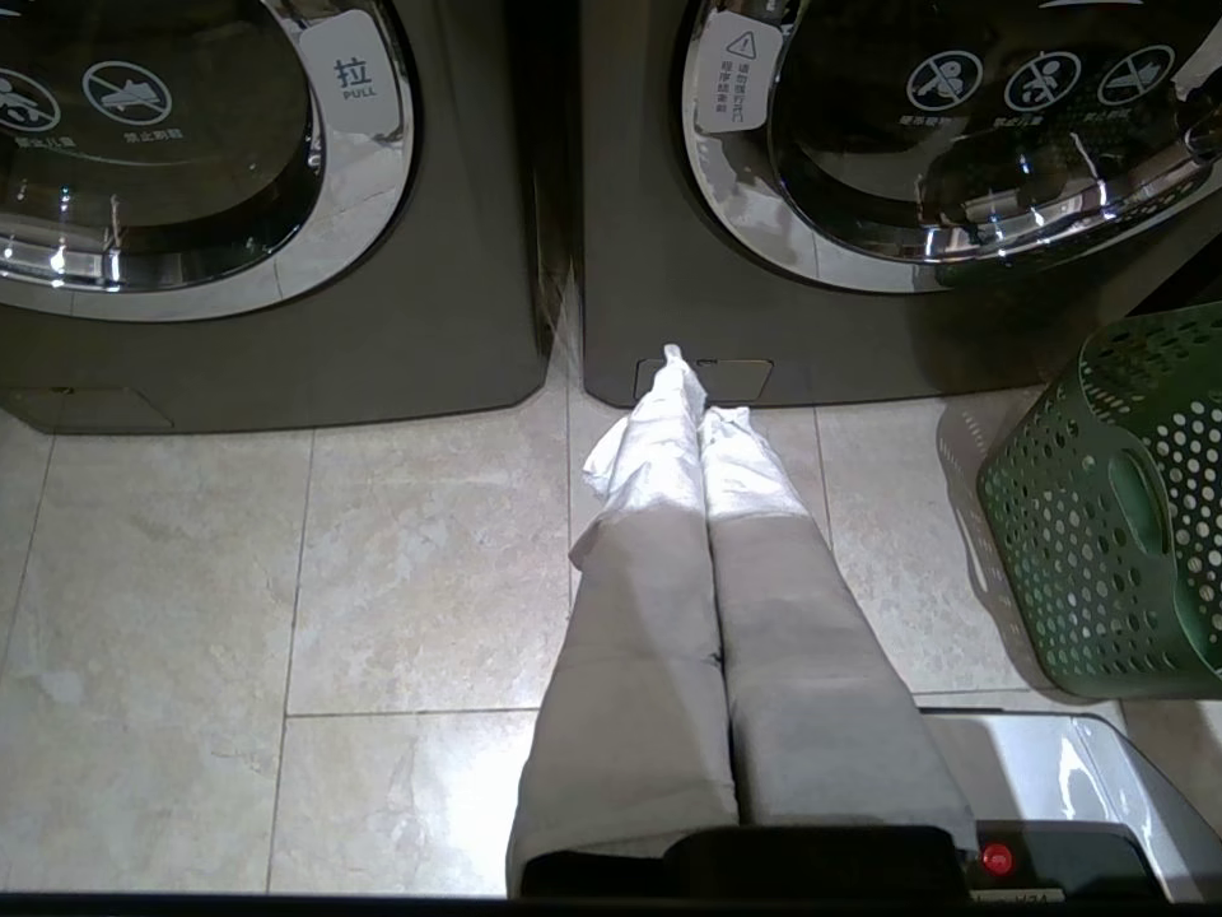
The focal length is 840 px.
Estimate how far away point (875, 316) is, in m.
0.928
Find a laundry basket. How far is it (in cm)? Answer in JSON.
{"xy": [1214, 552], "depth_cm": 99.9}
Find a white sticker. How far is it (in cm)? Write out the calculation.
Position in the image: (740, 42)
Edge pixels: (698, 68), (770, 84)
Span in pixels = sqrt((770 - 698)^2 + (84 - 68)^2) = 74 px
Real span ≈ 5.4 cm
Depth = focal length * real span / span in pixels = 840 * 5.4 / 74 = 61.3 cm
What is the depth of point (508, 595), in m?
1.048
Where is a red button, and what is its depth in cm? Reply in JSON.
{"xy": [994, 855], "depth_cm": 71.2}
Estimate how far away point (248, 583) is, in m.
1.045
